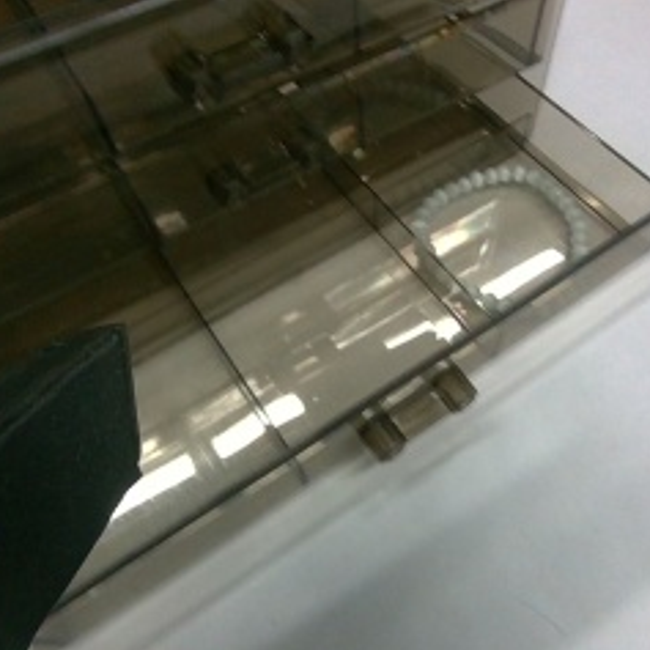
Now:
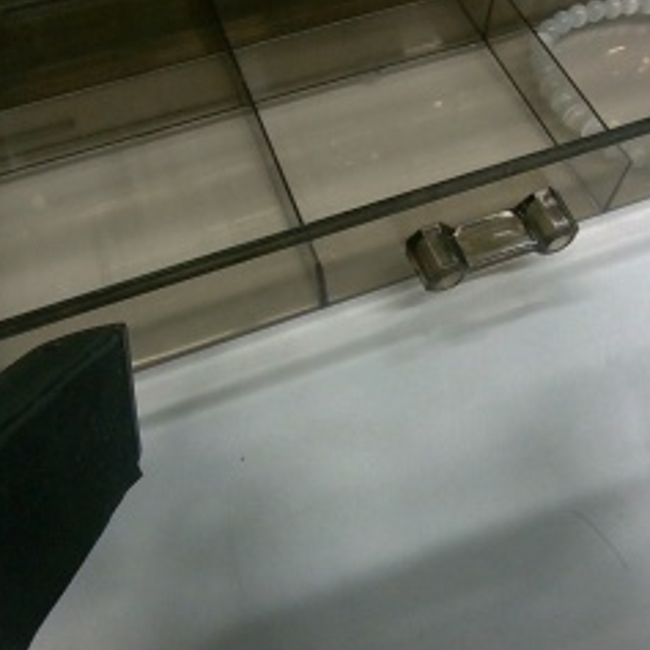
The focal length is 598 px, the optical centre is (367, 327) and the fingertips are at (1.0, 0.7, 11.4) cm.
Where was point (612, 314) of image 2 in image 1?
[517, 437]
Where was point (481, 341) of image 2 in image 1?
[427, 483]
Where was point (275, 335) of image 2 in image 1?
[275, 516]
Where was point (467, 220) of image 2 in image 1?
[398, 399]
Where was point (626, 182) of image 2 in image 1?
[505, 332]
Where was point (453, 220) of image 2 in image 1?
[389, 405]
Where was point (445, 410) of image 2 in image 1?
[414, 545]
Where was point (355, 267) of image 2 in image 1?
[325, 455]
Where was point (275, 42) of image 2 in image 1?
[212, 268]
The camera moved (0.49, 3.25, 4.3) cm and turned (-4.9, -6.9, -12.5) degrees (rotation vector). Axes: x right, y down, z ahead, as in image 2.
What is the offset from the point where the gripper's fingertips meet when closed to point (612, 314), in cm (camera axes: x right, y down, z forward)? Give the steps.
In image 1: (517, 437)
Lens distortion: small
Without the rotation = (517, 437) rotated by (4.9, 6.9, 12.5) degrees = (570, 426)
Shift in y = 426 - 314 = 112 px
Pixels from centre = 426 - 327 = 99 px
Depth = (focal length * move down - pixels from centre * move ahead) / shift = (598 * 3.25 - 99 * 4.3) / 112 = (1943.5 - 425.7) / 112 = 1517.8 / 112 = 13.6 cm
Right of the camera = (x - centre x) * depth / focal length = (612 - 367) * 13.6 / 598 = 5.6 cm
Down from the camera = (y - centre y) * depth / focal length = (314 - 327) * 13.6 / 598 = -0.3 cm
From the fingertips = (right, down, depth) - fingertips = (5.6, -0.3, 13.6) - (1.0, 0.7, 11.4) = (4.6, -1.0, 2.2) cm
Would closing now pinch that exact spot? no
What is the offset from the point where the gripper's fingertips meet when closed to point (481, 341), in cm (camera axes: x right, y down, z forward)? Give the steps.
In image 1: (427, 483)
Lens distortion: small
Without the rotation = (427, 483) rotated by (4.9, 6.9, 12.5) degrees = (469, 449)
Shift in y = 449 - 341 = 108 px
Pixels from centre = 449 - 327 = 122 px
Depth = (focal length * move down - pixels from centre * move ahead) / shift = (598 * 3.25 - 122 * 4.3) / 108 = (1943.5 - 524.6) / 108 = 1418.9 / 108 = 13.1 cm
Right of the camera = (x - centre x) * depth / focal length = (481 - 367) * 13.1 / 598 = 2.5 cm
Down from the camera = (y - centre y) * depth / focal length = (341 - 327) * 13.1 / 598 = 0.3 cm
From the fingertips = (right, down, depth) - fingertips = (2.5, 0.3, 13.1) - (1.0, 0.7, 11.4) = (1.5, -0.4, 1.7) cm
Would closing now pinch that exact spot? no
